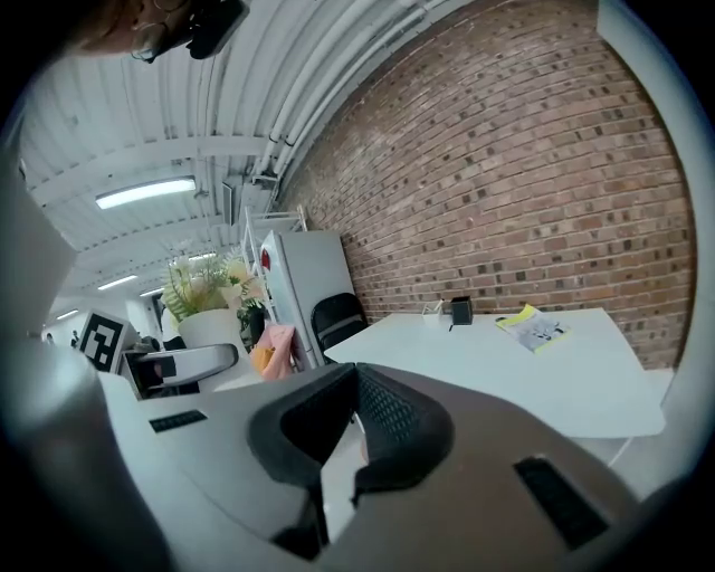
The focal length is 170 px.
Operator: Camera distance of the surface at (360, 240) (centimetres)?
Robot: The surface at (360, 240) sits 129.2 centimetres from the camera.
Operator: depth from camera for the white table at (504, 375)
[centimetres]
Robot: The white table at (504, 375) lies at roughly 34.6 centimetres from the camera.
Operator: Need to know the nearer one: the vase at (208, 327) or the small black box at (460, 311).
Robot: For the vase at (208, 327) versus the small black box at (460, 311), closer to the camera is the vase.
Operator: Of the surface at (255, 238) and the surface at (222, 240), which sits deeper in the scene?
Robot: Measured from the camera, the farther of the surface at (255, 238) and the surface at (222, 240) is the surface at (222, 240).
Operator: Is the surface at (256, 261) less than 200 centimetres away from where the picture was taken? Write 1 for yes and 0 for no.
Robot: 1
Operator: the depth at the surface at (358, 137) (centimetres)?
Robot: Measured from the camera, the surface at (358, 137) is 102.0 centimetres away.
Operator: Can you tell how far the surface at (275, 210) is from the camera (centimetres)?
Robot: The z-distance from the camera to the surface at (275, 210) is 254.3 centimetres.
Operator: does the surface at (509, 303) exceed 46 centimetres in distance from the camera
Write 1 for yes and 0 for no.
Robot: 1
